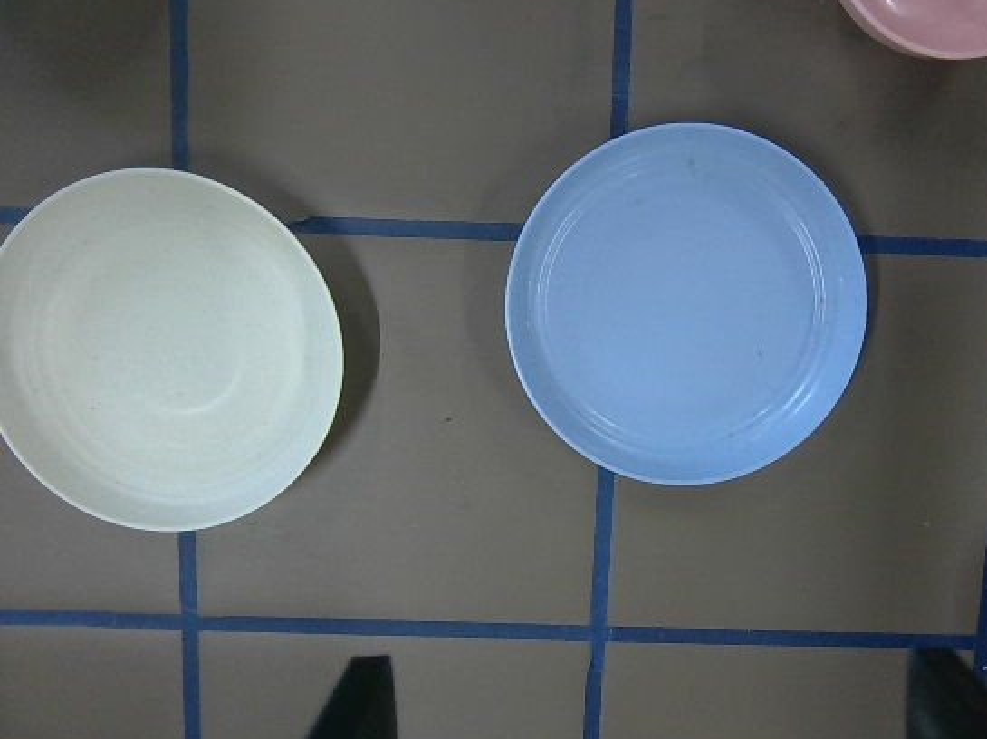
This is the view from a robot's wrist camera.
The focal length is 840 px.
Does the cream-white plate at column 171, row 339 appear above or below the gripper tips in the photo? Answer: above
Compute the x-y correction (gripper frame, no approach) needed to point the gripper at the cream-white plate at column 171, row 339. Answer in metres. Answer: left 0.250 metres / up 0.044 metres
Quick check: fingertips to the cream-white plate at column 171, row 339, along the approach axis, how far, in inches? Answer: 12.9 inches
